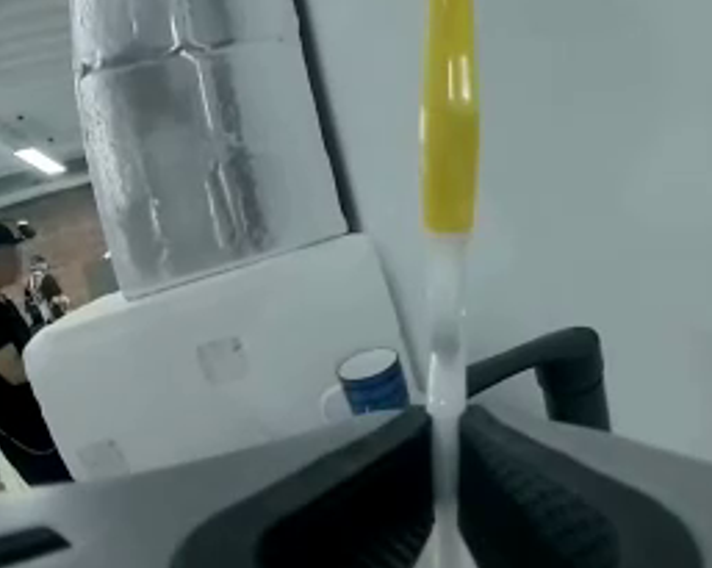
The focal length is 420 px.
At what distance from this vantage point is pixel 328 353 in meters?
0.609

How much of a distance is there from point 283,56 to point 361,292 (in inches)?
15.72

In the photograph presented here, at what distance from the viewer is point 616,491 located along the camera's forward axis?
6.1 cm

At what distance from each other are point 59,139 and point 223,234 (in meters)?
5.123

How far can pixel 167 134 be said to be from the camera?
58.9 centimetres

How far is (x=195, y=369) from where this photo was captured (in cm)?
55.4

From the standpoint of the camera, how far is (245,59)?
60.6cm

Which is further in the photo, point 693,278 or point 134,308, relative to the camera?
point 134,308

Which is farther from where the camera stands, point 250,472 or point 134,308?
point 134,308

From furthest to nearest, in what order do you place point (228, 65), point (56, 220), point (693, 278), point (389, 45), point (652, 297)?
point (56, 220), point (228, 65), point (389, 45), point (652, 297), point (693, 278)

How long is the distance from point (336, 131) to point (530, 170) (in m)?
0.407

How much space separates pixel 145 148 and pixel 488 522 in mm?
646

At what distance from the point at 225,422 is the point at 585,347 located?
484mm

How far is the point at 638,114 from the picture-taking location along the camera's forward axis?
219 millimetres

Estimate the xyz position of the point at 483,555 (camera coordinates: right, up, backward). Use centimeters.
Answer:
(2.8, -6.8, -9.3)

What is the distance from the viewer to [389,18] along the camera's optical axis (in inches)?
17.11

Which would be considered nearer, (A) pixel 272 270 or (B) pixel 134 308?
(B) pixel 134 308

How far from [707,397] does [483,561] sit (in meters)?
0.257

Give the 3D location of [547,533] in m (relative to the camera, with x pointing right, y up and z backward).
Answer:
(0.034, -0.049, -0.071)

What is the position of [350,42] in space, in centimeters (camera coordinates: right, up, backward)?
(-1.9, 33.7, -53.2)

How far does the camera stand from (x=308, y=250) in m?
0.630

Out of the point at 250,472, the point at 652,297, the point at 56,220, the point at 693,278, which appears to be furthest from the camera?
the point at 56,220

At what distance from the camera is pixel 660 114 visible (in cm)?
20.5
